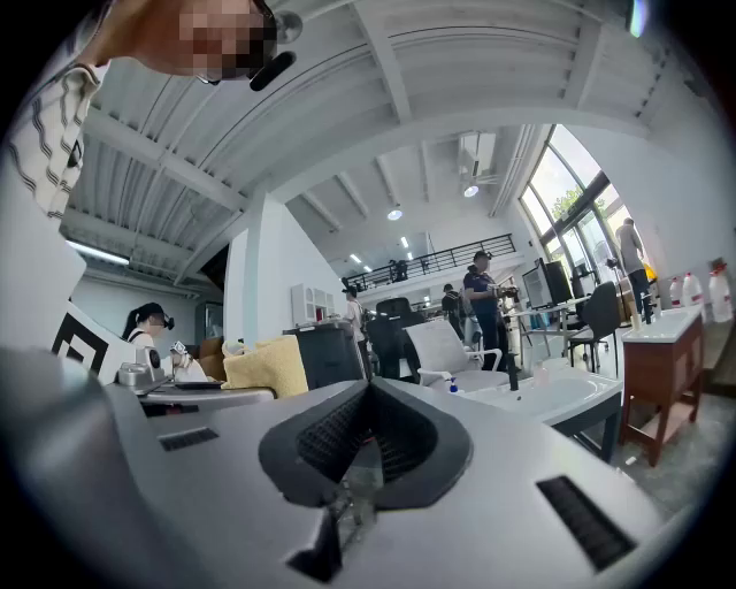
Operator: At what distance from the camera does pixel column 221, row 230 appear in m? Leave out the unit.
Robot: 1.66
Operator: At what distance from the camera does pixel column 300, row 185 appear in m? Leave out the unit.
Robot: 1.43
Operator: At what distance from the camera does pixel column 407, row 208 appear in m? Leave out the unit.
Robot: 6.44
Operator: At what distance from the camera does pixel column 261, row 375 appear in m? Leave out the unit.
Robot: 0.13
Operator: At what distance from the camera does pixel column 239, row 177 appear in m? Leave out the unit.
Robot: 1.35
Operator: At what distance from the camera does pixel column 357, row 227 appear in m? Leave out the unit.
Robot: 6.74
Operator: Camera-to-pixel column 262, row 357 range in m? Leave out the unit.
Robot: 0.13
Operator: Measure the straight-line distance from pixel column 239, row 177 to pixel column 221, row 230. (in m) Leave out the unit.
Robot: 0.69
